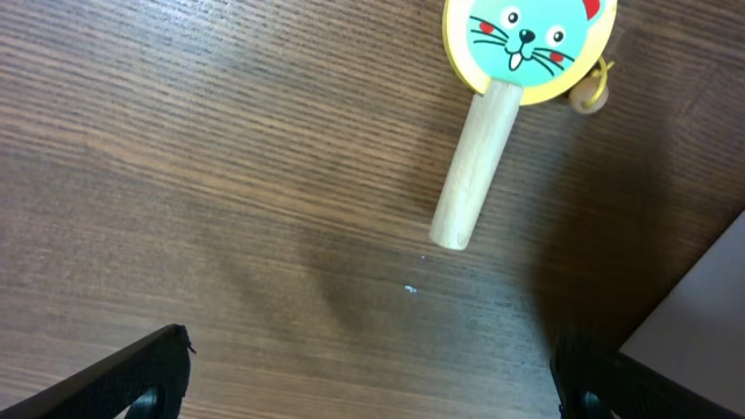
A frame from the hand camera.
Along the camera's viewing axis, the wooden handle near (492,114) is 11.9 cm out.
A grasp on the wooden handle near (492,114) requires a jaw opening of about 1.5 cm.
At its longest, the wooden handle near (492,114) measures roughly 5.7 cm.
